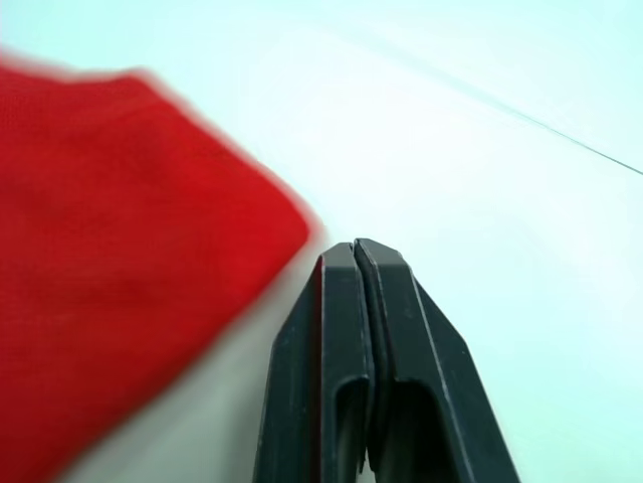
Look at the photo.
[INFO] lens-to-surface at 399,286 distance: 6.9 cm
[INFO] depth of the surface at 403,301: 6.6 cm
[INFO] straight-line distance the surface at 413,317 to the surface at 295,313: 2.0 cm
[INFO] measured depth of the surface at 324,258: 7.7 cm
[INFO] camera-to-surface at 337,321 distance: 6.3 cm
